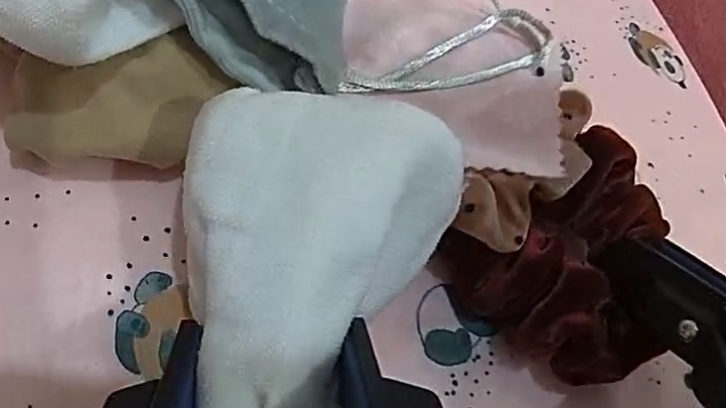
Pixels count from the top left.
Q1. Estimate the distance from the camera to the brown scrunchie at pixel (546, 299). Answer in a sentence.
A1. Relative to the camera, the brown scrunchie at pixel (546, 299) sits at a depth of 138 millimeters.

